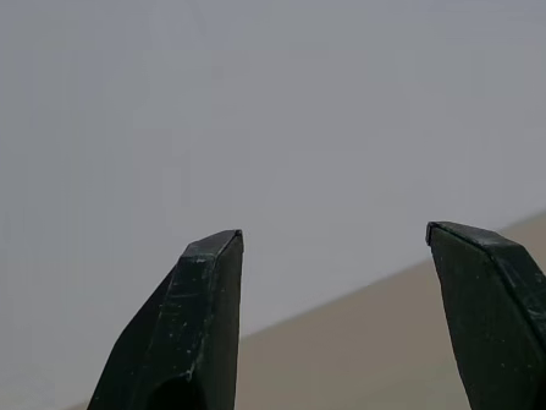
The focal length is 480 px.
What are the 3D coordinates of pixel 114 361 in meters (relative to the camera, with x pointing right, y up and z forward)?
(-0.021, -0.021, 0.064)

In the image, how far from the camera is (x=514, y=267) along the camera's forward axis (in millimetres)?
73

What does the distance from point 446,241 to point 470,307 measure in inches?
0.64

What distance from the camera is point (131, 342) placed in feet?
0.216

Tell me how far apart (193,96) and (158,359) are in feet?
1.736

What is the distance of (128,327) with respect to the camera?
6.8cm

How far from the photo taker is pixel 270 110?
1.909 ft

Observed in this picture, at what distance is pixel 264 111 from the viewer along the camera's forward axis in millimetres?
581

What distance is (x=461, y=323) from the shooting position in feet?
0.287

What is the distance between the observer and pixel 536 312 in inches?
2.57

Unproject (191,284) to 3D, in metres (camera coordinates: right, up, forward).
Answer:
(-0.012, -0.012, 0.073)

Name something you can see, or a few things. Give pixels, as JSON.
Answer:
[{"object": "plain pale wall", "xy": [266, 54]}, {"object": "beige worktop", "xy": [387, 348]}]

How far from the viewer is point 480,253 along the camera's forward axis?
0.257 ft
